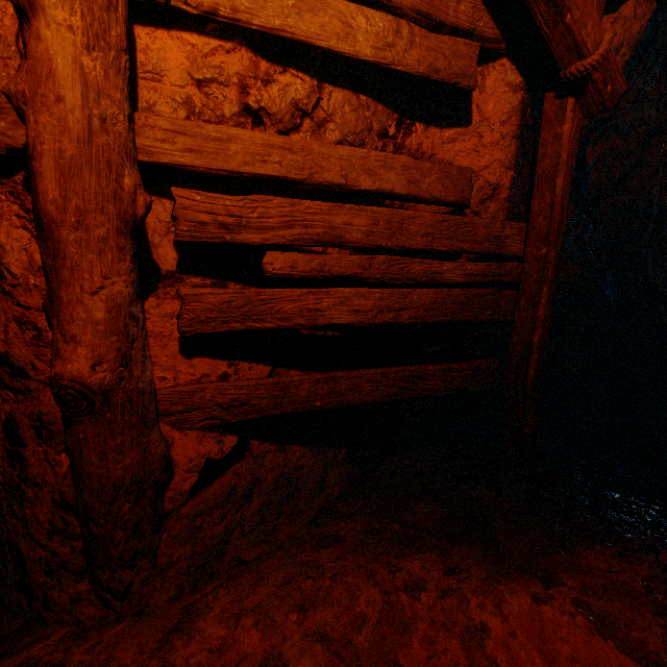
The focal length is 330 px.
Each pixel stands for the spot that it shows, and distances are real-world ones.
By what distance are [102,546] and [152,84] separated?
2.19 m

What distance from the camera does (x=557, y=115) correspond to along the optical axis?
2.13 metres

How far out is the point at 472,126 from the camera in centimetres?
241

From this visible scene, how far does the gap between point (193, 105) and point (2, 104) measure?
0.77 meters

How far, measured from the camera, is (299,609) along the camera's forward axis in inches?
64.1

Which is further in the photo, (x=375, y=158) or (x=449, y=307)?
(x=449, y=307)

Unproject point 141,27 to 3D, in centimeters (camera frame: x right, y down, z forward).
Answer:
(-91, -144, 158)

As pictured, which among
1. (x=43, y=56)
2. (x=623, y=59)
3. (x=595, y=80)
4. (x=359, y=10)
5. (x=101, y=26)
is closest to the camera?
(x=43, y=56)

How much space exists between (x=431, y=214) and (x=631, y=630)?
232 cm

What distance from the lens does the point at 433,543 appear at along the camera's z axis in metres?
2.09

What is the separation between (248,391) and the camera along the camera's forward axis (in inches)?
75.7

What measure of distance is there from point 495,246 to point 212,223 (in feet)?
6.26

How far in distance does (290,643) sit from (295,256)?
6.16 feet

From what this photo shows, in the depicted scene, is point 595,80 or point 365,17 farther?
point 595,80

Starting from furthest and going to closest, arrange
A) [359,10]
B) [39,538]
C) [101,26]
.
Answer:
[359,10]
[39,538]
[101,26]

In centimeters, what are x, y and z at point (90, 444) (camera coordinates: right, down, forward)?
(-101, 46, 138)

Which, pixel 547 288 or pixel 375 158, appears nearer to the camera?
pixel 375 158

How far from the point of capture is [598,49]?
1842 mm

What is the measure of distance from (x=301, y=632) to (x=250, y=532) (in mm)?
644

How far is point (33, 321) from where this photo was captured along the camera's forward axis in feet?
5.27

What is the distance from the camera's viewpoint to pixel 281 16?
5.46 feet

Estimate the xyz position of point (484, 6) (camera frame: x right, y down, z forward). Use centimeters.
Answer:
(92, -199, 203)

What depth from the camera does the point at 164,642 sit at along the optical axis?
57.7 inches
